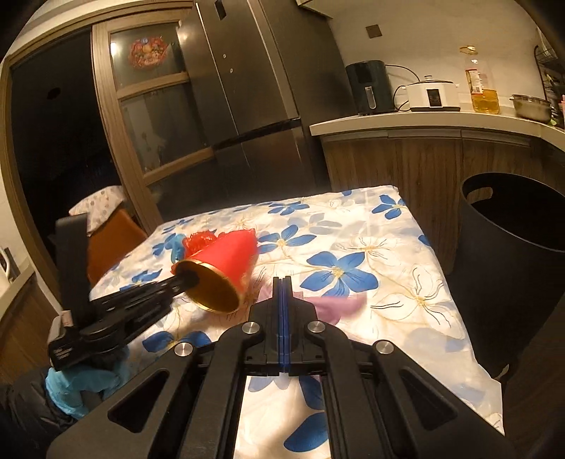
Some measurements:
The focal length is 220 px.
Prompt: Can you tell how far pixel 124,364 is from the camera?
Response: Depth: 7 inches.

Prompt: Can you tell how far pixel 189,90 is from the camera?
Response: Depth: 46 inches.

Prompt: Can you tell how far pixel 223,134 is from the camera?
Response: Depth: 45 inches.

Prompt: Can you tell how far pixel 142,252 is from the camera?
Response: Depth: 19 inches.

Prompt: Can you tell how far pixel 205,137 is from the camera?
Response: Depth: 53 inches.

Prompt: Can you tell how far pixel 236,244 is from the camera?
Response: Depth: 9 inches.

